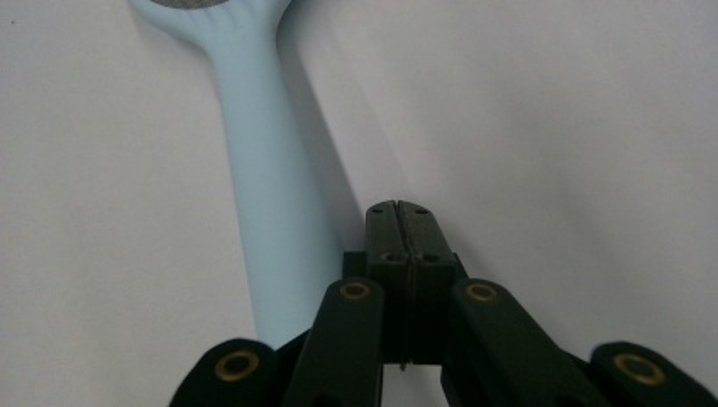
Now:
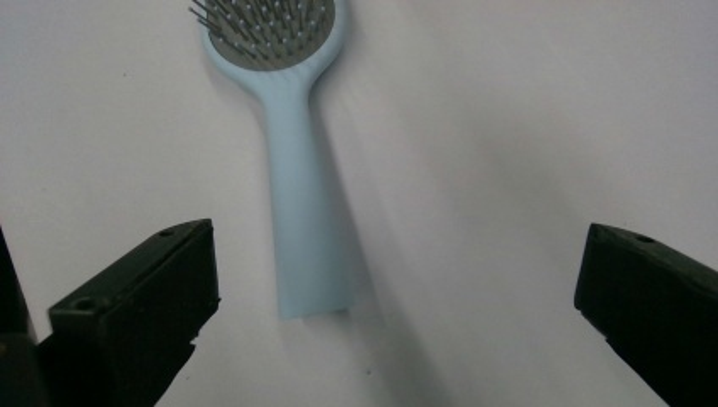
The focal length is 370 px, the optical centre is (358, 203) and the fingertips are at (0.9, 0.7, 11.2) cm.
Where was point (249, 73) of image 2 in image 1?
[178, 13]
